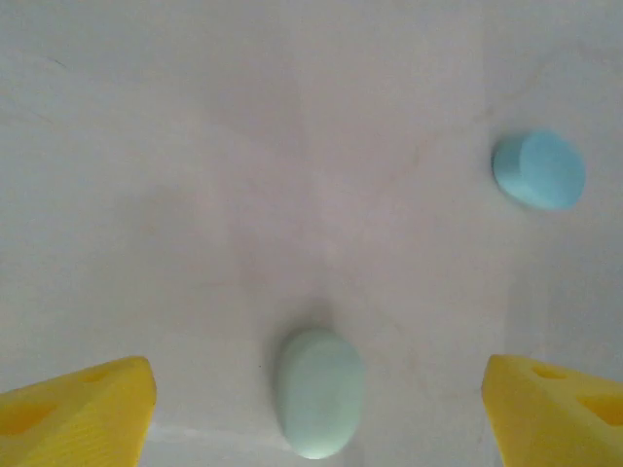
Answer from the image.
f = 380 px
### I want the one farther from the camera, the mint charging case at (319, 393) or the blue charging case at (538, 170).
That would be the blue charging case.

